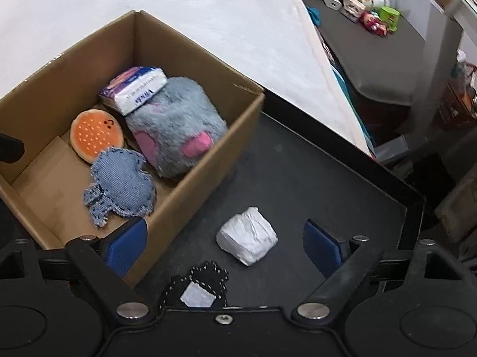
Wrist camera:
If you push the black tray at (319, 172) toward the centre of the photo, on which side of it are you, right or left? -> right
With the origin at the burger plush at (95, 133) and x increasing to the right in the image, is the white wad's x coordinate positive or negative? -> positive
Sweeping the tissue pack closer to the white wad: fingers go on which side of the tissue pack, left or right, in the camera view? -> left
